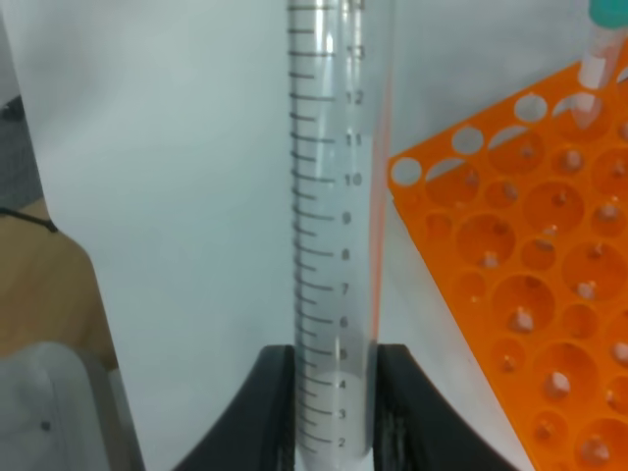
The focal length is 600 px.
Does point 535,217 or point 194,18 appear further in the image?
point 194,18

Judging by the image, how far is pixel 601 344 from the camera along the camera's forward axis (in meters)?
0.266

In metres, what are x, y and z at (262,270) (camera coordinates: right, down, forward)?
(-0.034, 0.021, 0.382)

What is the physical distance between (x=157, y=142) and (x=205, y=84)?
0.182ft

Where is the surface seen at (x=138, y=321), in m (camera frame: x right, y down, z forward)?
(-0.117, 0.056, 0.398)

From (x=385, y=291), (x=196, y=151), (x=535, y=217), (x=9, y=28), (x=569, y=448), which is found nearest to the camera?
(x=569, y=448)

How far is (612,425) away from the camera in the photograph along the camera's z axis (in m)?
0.260

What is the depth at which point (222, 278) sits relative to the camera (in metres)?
0.389

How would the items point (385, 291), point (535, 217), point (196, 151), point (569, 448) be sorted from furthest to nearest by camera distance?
point (196, 151), point (385, 291), point (535, 217), point (569, 448)

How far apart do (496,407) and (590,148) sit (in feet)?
0.459

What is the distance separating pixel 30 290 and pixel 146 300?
1258 mm

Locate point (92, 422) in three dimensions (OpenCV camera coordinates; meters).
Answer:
(-0.221, 0.184, 0.598)

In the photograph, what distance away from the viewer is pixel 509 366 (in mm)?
295

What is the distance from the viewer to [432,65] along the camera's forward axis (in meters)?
0.391

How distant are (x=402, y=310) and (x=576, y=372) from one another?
0.102 meters

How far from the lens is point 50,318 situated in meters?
1.462

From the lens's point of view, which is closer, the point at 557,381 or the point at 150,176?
the point at 557,381

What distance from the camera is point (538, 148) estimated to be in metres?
0.309

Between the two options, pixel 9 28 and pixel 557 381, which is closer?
pixel 557 381

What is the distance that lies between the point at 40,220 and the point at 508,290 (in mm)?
1467

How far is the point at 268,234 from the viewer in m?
0.389

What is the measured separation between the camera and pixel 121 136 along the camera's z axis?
1.481ft

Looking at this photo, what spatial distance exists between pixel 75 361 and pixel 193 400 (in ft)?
1.054
